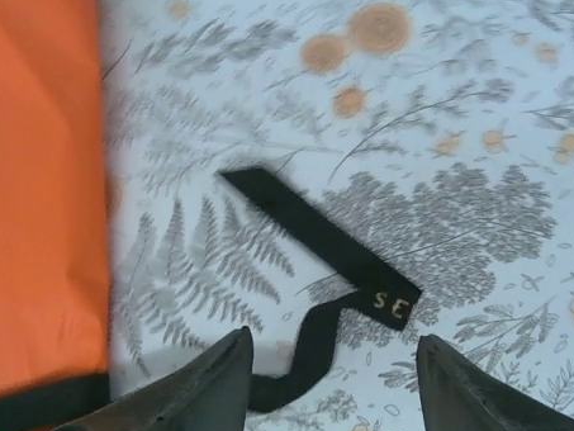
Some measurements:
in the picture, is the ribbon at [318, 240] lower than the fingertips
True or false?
false
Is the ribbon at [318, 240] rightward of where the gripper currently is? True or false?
false
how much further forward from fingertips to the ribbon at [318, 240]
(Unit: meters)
0.133 m
